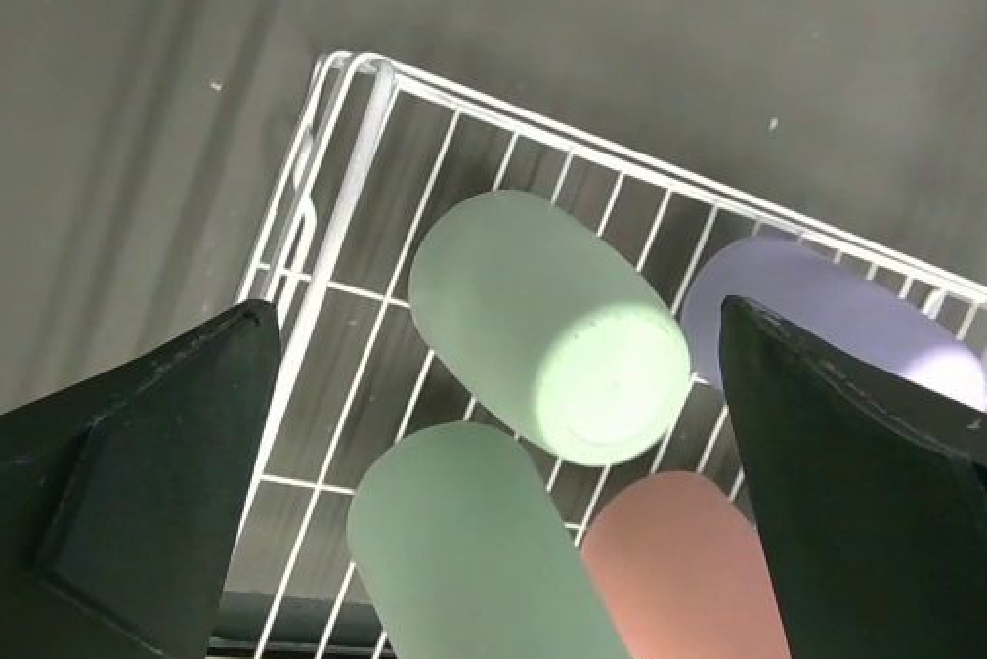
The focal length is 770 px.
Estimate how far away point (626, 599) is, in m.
0.331
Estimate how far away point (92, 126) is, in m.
0.299
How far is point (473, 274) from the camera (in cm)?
26.0
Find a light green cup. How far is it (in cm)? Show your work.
Position in the image: (534, 313)
Opposite edges: (479, 399), (622, 257)
Apparent span = √((622 − 479)² + (399 − 257)²) = 202 px
True span ≈ 6.5 cm
Distance from the camera = focal length × true span / apparent span = 770 × 6.5 / 202 = 24.8 cm
